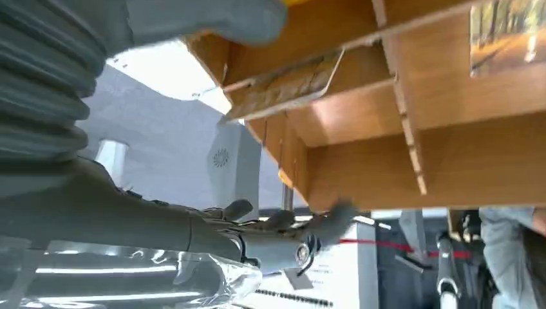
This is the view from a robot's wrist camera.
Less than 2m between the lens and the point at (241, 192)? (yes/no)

yes

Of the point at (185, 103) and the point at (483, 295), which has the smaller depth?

the point at (483, 295)

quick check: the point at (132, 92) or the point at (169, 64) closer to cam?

the point at (169, 64)

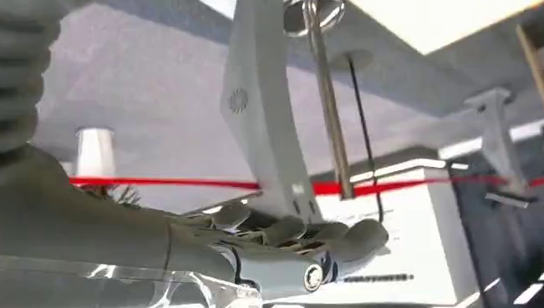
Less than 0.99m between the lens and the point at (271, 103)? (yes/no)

no

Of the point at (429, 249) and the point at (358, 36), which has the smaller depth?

the point at (358, 36)

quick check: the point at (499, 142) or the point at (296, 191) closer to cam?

the point at (296, 191)

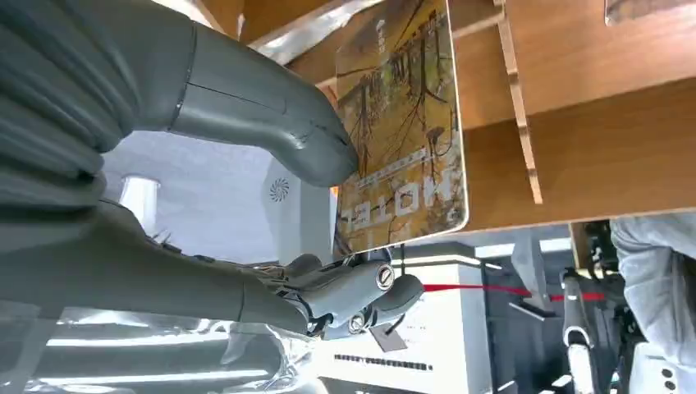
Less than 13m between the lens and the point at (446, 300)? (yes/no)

yes

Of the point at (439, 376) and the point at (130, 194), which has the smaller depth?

the point at (130, 194)

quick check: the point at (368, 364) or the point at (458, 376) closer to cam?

the point at (458, 376)

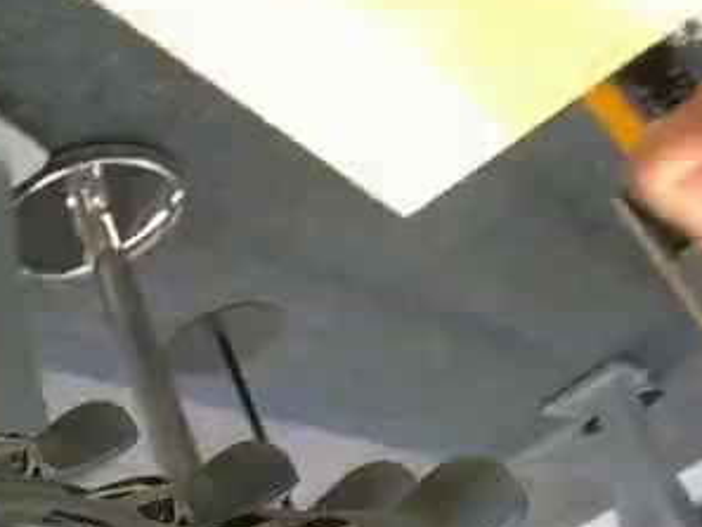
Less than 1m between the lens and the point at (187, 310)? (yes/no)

no

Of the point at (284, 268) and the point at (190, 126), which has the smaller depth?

the point at (190, 126)

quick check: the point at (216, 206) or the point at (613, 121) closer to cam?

the point at (216, 206)

